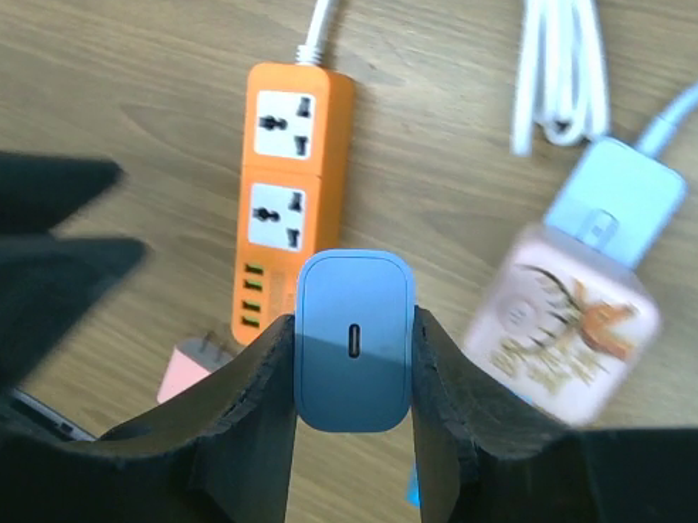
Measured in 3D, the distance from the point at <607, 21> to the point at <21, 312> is 0.277 meters.
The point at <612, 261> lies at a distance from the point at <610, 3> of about 0.121 meters.
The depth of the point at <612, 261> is 0.233 meters.
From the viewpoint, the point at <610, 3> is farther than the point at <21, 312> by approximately 0.036 meters.
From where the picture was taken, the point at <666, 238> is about 0.256 meters away.
